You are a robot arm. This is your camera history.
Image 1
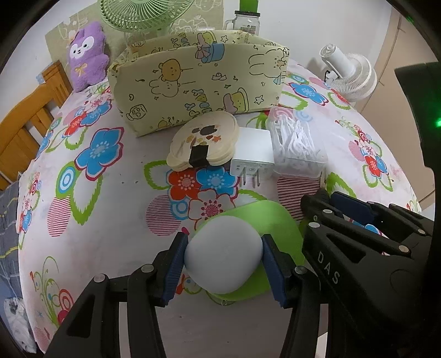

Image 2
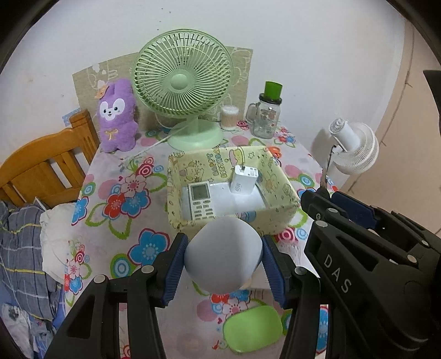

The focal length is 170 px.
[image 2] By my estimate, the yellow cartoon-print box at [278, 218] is 0.251 meters from the camera.
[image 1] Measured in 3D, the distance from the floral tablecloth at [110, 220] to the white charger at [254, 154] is 0.151 meters.
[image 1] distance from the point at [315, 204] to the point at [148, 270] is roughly 0.130 meters
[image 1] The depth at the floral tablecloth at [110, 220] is 0.139 meters.
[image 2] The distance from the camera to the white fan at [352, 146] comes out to 0.598 meters.
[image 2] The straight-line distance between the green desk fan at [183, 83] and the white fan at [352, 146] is 0.759 meters.
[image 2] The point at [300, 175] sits 0.432 meters from the camera.
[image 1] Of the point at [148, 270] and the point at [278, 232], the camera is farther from the point at [278, 232].
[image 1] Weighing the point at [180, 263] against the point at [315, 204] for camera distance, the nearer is the point at [180, 263].
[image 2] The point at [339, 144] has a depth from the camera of 0.637 meters.
